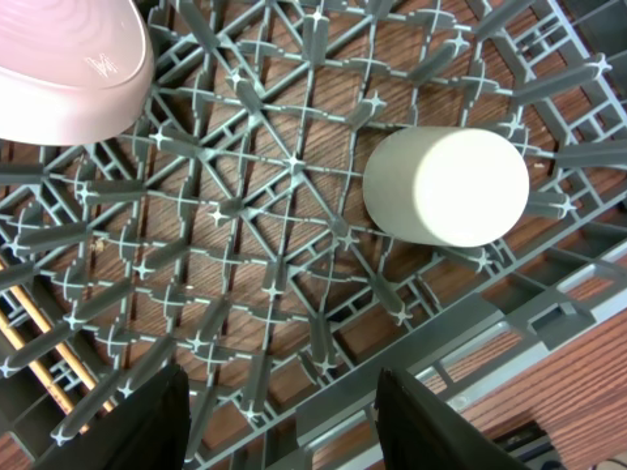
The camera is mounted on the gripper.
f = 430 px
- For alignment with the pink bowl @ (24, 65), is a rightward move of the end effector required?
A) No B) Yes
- A) No
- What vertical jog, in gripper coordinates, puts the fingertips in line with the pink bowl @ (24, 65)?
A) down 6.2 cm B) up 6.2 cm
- B) up 6.2 cm
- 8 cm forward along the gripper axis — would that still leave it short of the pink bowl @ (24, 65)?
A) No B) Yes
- B) Yes
